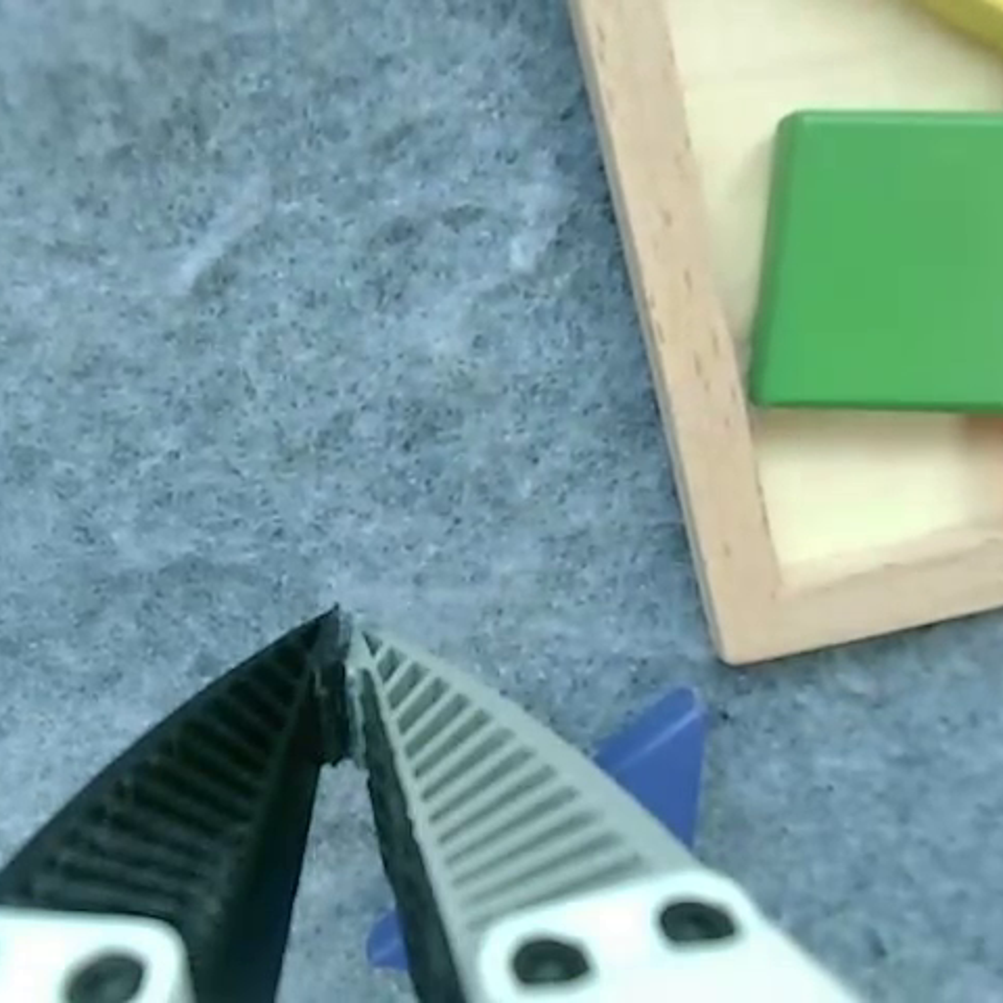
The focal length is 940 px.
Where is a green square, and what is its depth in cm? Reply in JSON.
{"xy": [910, 264], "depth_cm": 11.5}
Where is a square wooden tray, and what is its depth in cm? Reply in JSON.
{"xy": [663, 356], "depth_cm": 12.1}
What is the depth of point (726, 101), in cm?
11.8
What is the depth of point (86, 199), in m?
0.130
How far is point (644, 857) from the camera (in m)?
0.080
